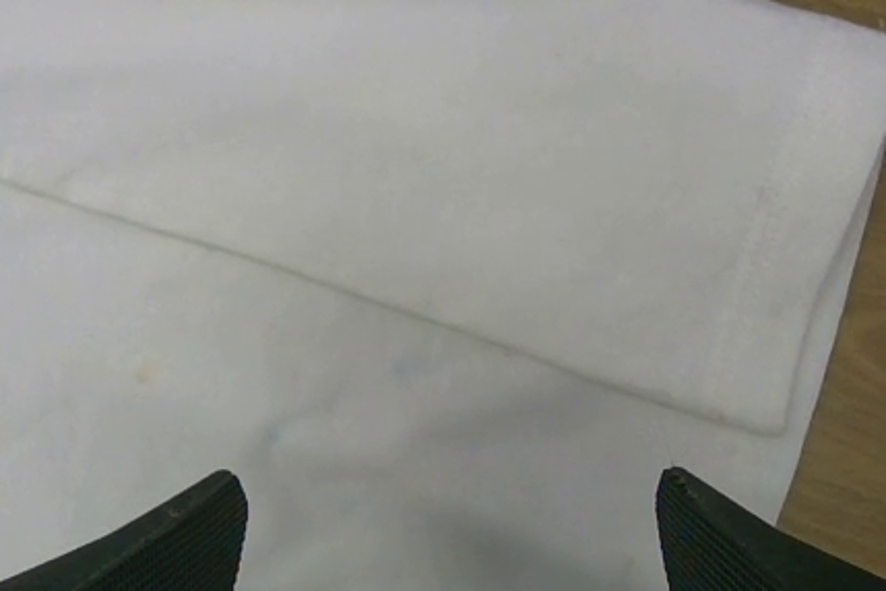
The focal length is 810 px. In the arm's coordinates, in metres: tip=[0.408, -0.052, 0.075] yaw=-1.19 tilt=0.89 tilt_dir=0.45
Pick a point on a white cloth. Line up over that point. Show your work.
White cloth: at (153, 141)
Where the gripper would land: (474, 462)
Offset right in the image ≈ -0.084 m
Offset up in the image ≈ 0.084 m
Image right, in the arm's axes = (cos(yaw), sin(yaw)) = (cos(-1.19), sin(-1.19)) = (0.372, -0.928)
Image up, in the arm's axes = (-sin(yaw), cos(yaw)) = (0.928, 0.372)
Move = offset right * image right + offset up * image up = -0.084 * (0.372, -0.928) + 0.084 * (0.928, 0.372) = (0.047, 0.109) m
Goal = tip + move = (0.408, -0.052) + (0.047, 0.109) = (0.455, 0.057) m
Distance to move = sqrt(0.047^2 + 0.109^2) = 0.119 m
Lined up already (within 0.02 m)? 0.119 >= 0.02, so no
